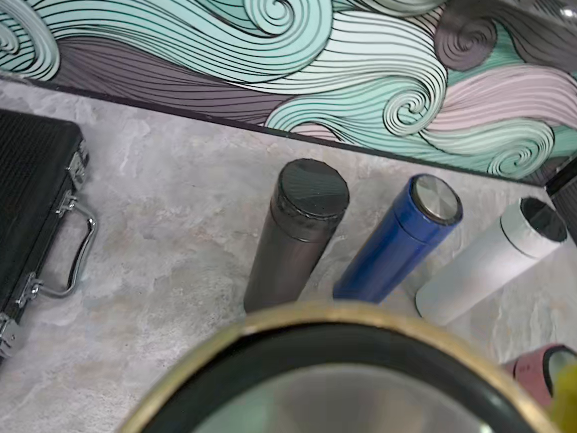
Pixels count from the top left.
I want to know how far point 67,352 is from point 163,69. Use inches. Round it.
16 inches.
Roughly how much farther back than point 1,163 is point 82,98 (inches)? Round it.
7 inches.
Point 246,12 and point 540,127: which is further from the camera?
Point 540,127.
